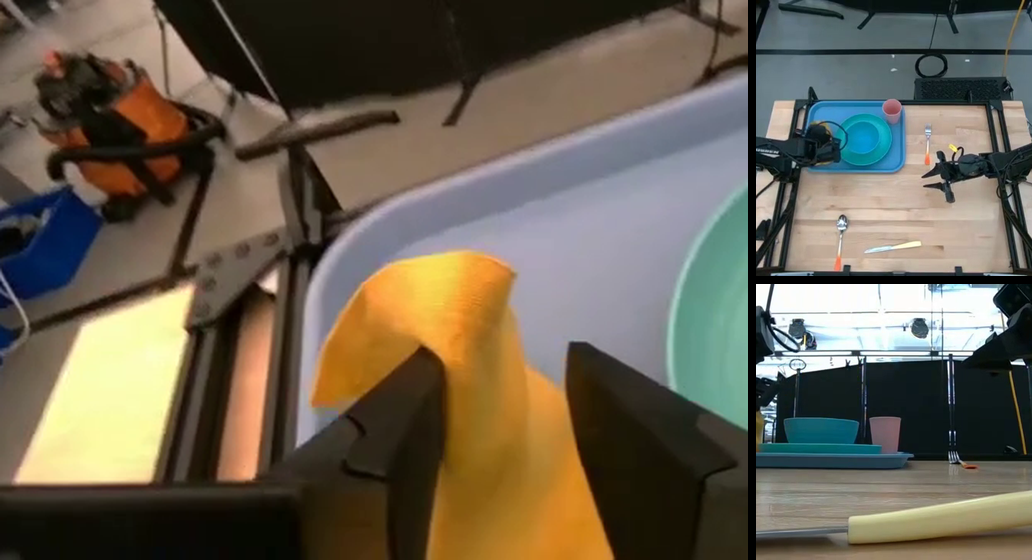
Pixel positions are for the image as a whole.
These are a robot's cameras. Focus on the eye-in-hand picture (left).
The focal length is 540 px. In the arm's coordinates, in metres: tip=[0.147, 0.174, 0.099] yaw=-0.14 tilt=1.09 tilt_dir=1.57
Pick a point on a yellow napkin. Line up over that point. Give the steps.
Yellow napkin: at (445, 320)
Going straight down, the gripper lands at: (498, 362)
Error right in the picture ≈ -0.007 m
Error up in the picture ≈ 0.003 m
Picture right, in the arm's axes = (cos(yaw), sin(yaw)) = (cos(-0.14), sin(-0.14)) = (0.990, -0.140)
Picture up, in the arm's axes = (-sin(yaw), cos(yaw)) = (0.140, 0.990)
Move = error right × picture right + error up × picture up = -0.007 × (0.990, -0.140) + 0.003 × (0.140, 0.990) = (-0.007, 0.004) m
Target = tip + move = (0.147, 0.174) + (-0.007, 0.004) = (0.140, 0.178) m
Length of the move = √((-0.007)² + 0.004²) = 0.008 m
Already lined up (within 0.02 m)? 0.008 < 0.02, so yes
